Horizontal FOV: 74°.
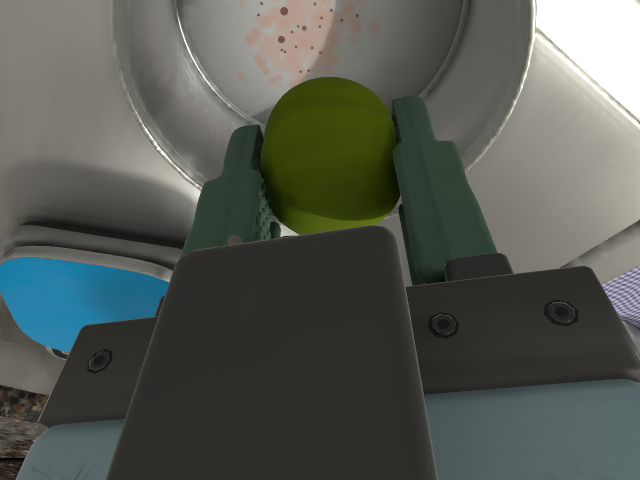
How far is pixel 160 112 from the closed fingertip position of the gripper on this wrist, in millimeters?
85

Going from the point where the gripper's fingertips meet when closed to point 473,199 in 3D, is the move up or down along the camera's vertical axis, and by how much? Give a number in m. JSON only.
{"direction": "down", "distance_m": 0.025}

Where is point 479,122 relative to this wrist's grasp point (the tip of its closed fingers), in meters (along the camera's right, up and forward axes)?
(0.067, 0.018, 0.035)

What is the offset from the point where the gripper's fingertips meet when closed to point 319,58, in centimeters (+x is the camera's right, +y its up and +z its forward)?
(-0.4, 6.3, 7.4)

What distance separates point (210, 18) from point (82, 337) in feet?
0.608

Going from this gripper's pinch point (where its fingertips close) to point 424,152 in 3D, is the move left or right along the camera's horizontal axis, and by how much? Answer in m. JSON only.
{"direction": "right", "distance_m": 0.024}

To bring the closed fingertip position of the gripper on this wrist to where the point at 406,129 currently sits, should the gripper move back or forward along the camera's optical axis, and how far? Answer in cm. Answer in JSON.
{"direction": "back", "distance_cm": 2.8}

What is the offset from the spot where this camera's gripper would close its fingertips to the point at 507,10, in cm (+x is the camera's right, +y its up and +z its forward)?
(6.8, 5.3, 0.8)

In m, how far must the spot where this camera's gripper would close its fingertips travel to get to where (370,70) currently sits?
0.101

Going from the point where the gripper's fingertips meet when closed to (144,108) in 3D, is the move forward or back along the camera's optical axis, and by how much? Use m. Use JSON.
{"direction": "forward", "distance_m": 0.022}

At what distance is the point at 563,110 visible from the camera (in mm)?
253

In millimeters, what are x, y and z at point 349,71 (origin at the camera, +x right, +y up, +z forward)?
(16, 92, 233)

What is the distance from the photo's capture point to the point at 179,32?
8.57 inches

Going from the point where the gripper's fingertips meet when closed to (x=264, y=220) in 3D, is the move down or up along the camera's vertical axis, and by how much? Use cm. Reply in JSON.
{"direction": "down", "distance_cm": 2.8}

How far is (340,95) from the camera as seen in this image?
0.413 ft

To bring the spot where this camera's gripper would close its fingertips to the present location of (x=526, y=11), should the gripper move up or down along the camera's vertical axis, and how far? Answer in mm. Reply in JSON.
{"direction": "up", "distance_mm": 44}

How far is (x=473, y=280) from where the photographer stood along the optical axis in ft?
0.240

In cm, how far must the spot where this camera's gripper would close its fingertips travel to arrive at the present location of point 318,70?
9.8

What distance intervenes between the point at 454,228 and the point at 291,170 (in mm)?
52

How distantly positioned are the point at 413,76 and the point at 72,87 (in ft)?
0.634
